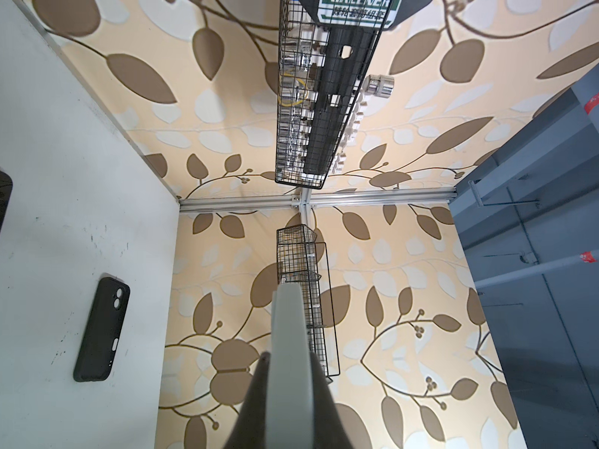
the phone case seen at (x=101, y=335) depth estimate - 15.9in
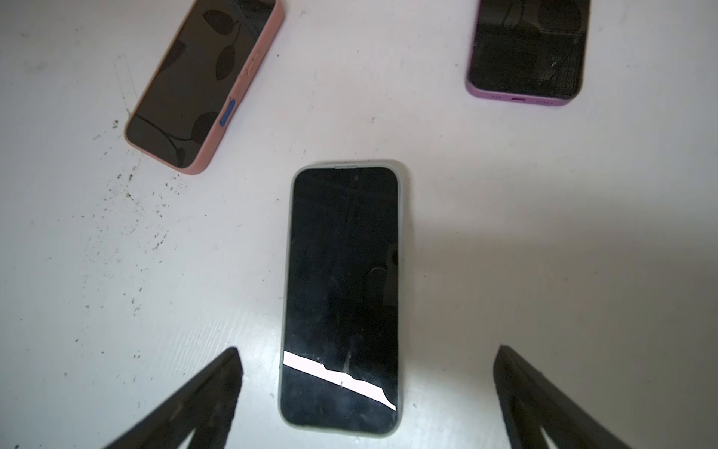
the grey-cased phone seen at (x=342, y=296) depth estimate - 6.1in
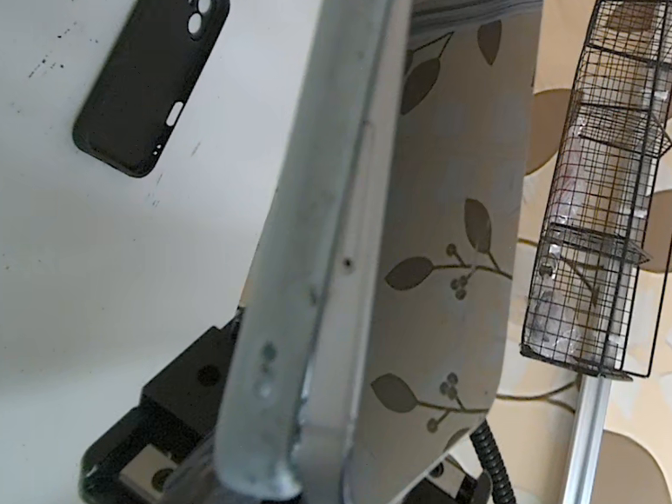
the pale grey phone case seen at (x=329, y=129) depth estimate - 3.1in
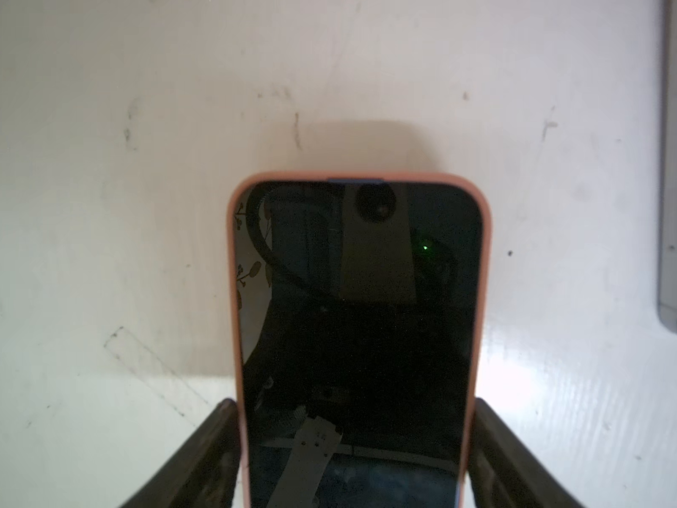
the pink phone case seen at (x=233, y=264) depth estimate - 3.2in
